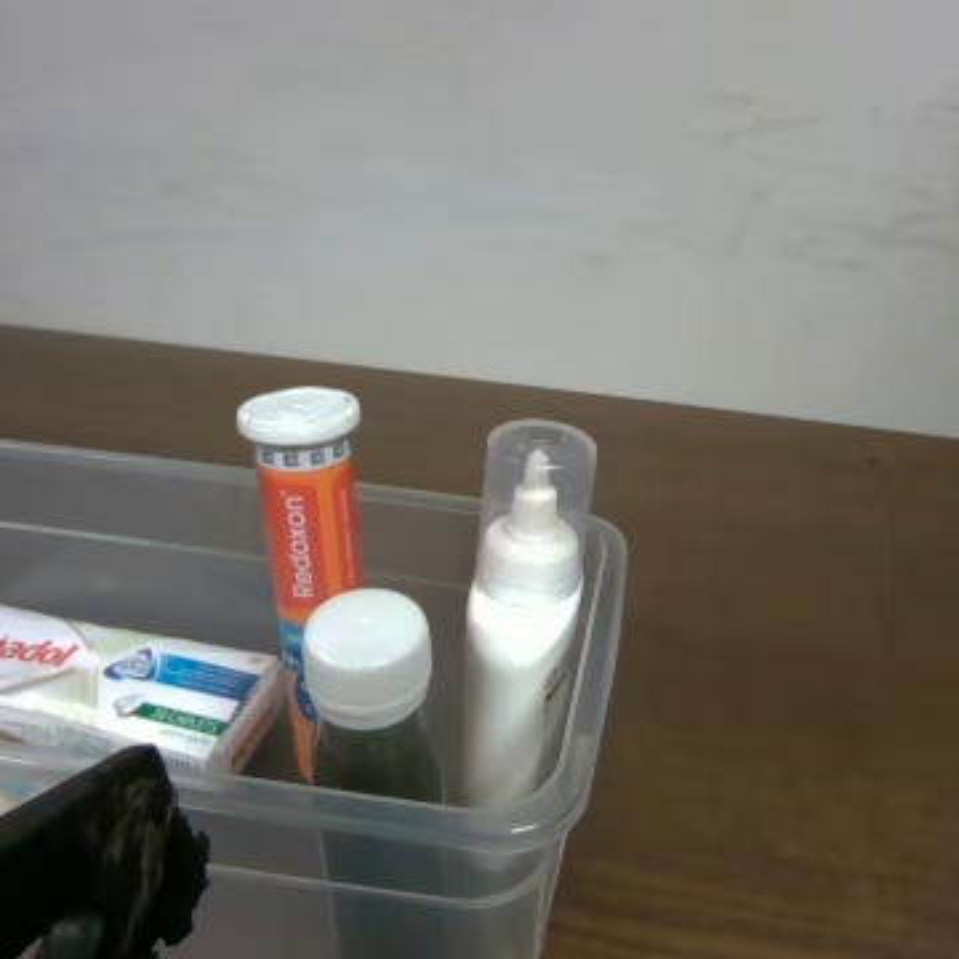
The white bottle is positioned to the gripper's left.
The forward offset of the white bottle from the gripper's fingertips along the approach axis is 0.133 metres.
